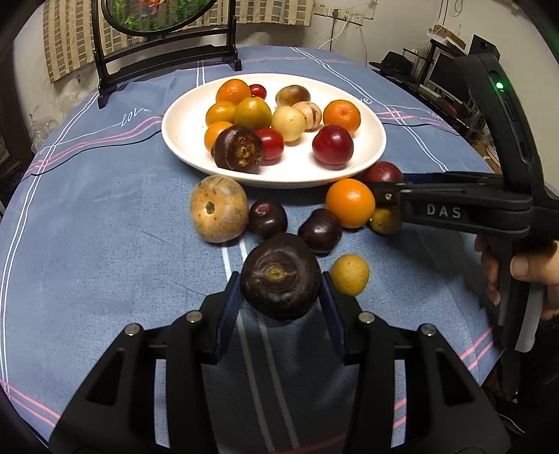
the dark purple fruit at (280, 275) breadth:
0.043m.
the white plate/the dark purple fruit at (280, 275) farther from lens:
The white plate.
